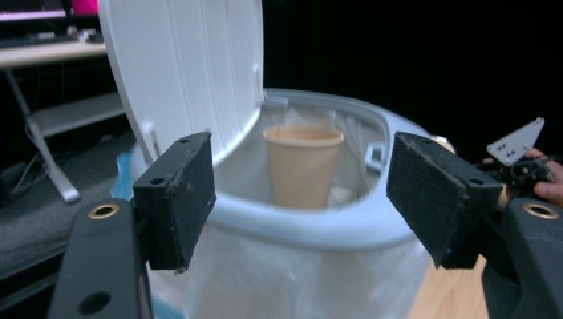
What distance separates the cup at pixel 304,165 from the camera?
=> roughly 9.8 inches
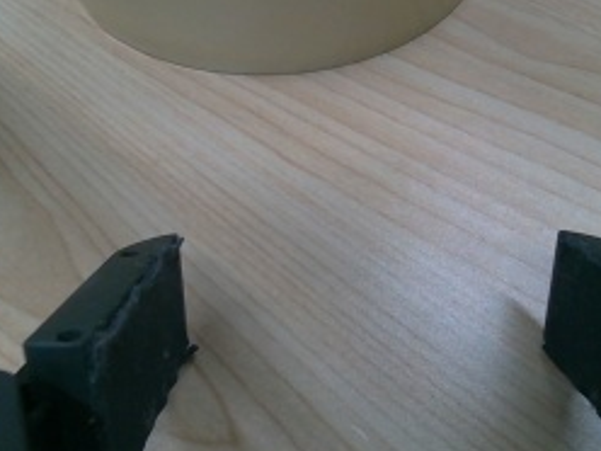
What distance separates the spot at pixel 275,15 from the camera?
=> roughly 4.9 inches
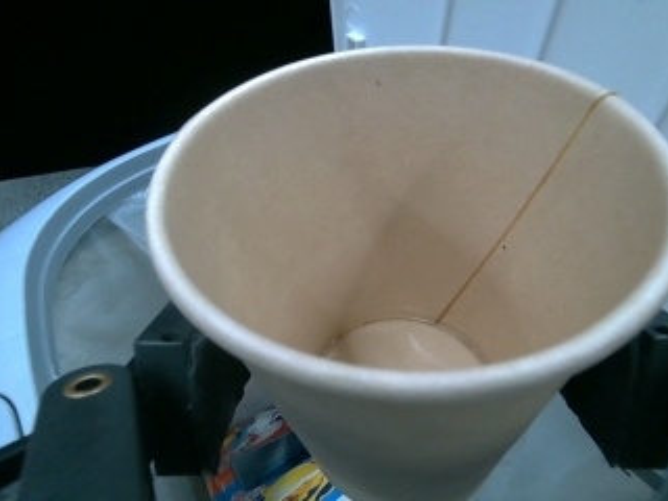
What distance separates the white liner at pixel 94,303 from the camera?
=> roughly 6.2 inches
